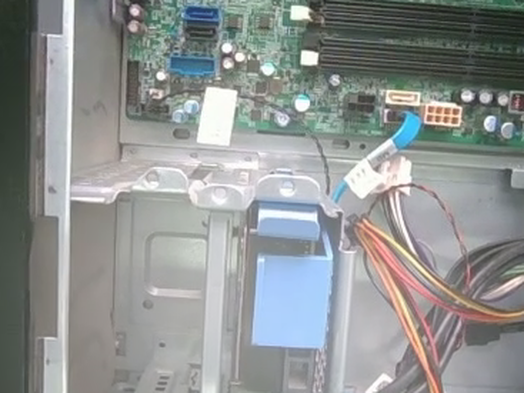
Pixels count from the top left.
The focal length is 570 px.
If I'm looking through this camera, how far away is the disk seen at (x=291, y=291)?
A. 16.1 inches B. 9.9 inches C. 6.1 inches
C. 6.1 inches
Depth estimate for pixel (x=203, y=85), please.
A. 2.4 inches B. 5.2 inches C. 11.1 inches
C. 11.1 inches
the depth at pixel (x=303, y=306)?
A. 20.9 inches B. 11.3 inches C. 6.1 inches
C. 6.1 inches
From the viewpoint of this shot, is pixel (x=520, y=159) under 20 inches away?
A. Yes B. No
A. Yes
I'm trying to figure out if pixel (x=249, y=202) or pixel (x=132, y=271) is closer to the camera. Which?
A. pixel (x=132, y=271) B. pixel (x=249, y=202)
B. pixel (x=249, y=202)
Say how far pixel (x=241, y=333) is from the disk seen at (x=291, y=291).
0.8 inches
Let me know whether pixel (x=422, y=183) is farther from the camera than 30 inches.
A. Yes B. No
B. No
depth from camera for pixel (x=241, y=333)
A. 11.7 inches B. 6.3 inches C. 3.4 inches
B. 6.3 inches
